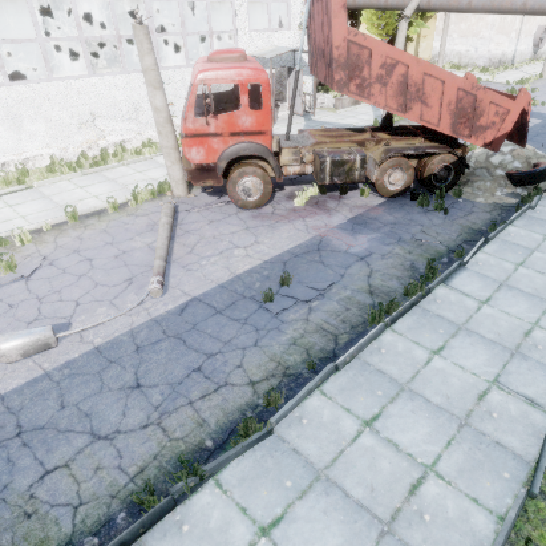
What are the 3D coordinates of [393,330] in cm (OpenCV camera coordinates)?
(228, 106, 775)

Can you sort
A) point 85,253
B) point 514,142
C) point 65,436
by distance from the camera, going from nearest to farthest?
point 65,436
point 85,253
point 514,142

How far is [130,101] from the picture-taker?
1697 cm

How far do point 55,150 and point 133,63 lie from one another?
36.0 feet

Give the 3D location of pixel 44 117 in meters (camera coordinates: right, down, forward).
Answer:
(-7.69, -5.32, 15.29)

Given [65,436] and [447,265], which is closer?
[65,436]

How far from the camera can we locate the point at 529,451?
5.54 metres

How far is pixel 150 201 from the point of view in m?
13.1

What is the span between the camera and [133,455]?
595 centimetres

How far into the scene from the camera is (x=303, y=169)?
12.2 meters

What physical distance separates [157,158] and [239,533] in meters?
14.0

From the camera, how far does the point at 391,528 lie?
4888mm

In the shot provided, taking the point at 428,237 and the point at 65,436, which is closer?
the point at 65,436

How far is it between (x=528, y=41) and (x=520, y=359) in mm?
44237

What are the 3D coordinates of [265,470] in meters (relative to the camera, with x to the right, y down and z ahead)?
(-0.08, 2.57, 5.61)

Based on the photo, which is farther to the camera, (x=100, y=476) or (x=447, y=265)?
(x=447, y=265)

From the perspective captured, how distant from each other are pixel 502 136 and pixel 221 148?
323 inches

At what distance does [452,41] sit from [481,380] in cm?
4057

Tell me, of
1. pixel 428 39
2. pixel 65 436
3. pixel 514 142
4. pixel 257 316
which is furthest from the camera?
pixel 428 39

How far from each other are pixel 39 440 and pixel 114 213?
7.48 meters

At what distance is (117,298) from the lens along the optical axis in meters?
9.00

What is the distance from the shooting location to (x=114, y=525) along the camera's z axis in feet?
17.0

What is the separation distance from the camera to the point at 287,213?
12.2 meters
